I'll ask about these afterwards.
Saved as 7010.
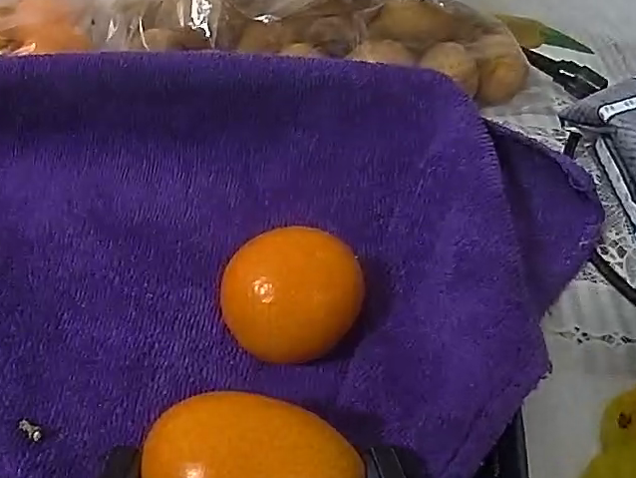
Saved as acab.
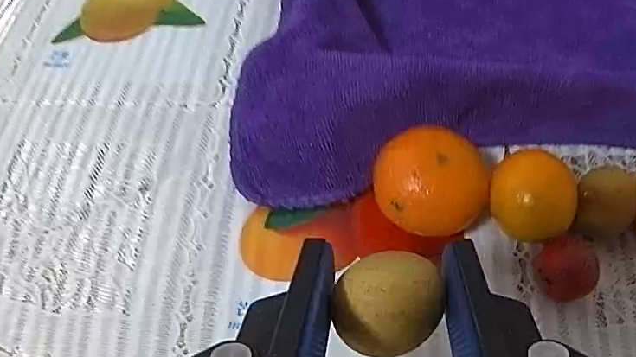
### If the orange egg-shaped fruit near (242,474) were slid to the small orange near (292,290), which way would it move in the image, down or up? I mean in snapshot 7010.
Up

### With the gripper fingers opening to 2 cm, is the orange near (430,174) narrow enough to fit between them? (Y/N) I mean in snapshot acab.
N

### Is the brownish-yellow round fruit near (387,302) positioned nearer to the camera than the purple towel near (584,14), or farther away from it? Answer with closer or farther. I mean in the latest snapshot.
Closer

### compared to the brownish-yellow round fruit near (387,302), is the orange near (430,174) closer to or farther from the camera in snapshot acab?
Farther

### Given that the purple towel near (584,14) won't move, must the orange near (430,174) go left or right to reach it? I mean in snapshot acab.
Right

